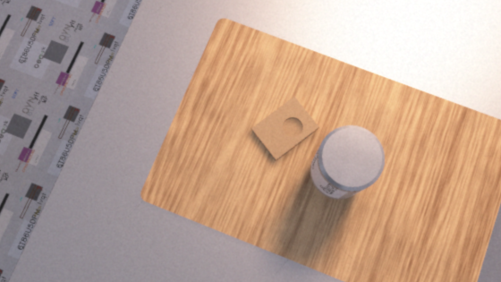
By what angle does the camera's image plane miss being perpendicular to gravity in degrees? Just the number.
13

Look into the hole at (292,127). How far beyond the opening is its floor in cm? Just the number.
0.5

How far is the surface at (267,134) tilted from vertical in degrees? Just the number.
90

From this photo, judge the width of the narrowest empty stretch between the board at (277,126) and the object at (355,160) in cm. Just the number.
2.5

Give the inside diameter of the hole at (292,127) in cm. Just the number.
2.7

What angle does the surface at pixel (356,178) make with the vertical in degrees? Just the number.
90

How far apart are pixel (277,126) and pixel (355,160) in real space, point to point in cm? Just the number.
14.6

